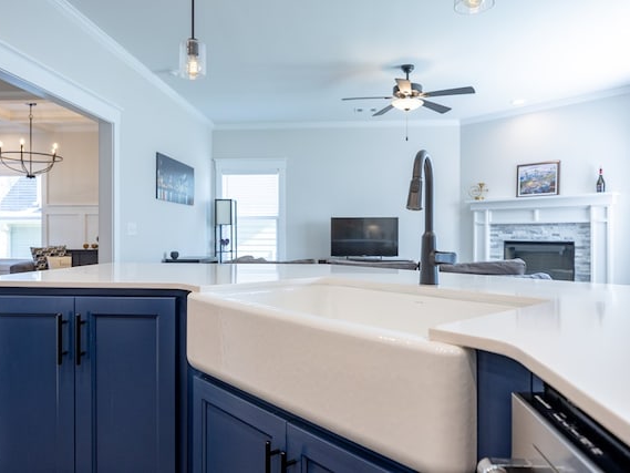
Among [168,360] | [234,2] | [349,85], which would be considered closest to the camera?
[168,360]

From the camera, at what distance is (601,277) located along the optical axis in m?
5.22

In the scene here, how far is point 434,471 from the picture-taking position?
2.00 feet

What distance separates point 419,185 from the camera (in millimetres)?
1216

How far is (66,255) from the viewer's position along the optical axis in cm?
560

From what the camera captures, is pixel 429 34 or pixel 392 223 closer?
pixel 429 34

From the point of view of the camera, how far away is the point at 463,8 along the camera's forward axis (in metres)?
2.51

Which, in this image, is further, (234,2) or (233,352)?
(234,2)

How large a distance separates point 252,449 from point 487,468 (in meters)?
0.58

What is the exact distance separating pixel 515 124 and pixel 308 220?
323 centimetres

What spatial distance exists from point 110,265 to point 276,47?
8.71 feet

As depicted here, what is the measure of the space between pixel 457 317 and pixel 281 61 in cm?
368

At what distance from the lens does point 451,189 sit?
250 inches

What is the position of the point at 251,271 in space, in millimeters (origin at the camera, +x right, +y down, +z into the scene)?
(-261, 147, 1739)

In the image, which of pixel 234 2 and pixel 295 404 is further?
pixel 234 2

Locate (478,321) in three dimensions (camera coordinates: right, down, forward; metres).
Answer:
(0.27, 0.14, 0.71)

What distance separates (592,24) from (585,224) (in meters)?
2.69

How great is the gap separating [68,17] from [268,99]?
2550mm

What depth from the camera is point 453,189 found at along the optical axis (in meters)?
6.34

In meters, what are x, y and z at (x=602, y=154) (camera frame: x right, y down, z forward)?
(3.54, -1.01, 5.21)

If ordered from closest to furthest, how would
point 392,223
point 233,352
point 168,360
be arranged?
point 233,352
point 168,360
point 392,223

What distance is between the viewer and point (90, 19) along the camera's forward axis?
3.25m

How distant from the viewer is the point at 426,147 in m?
6.38
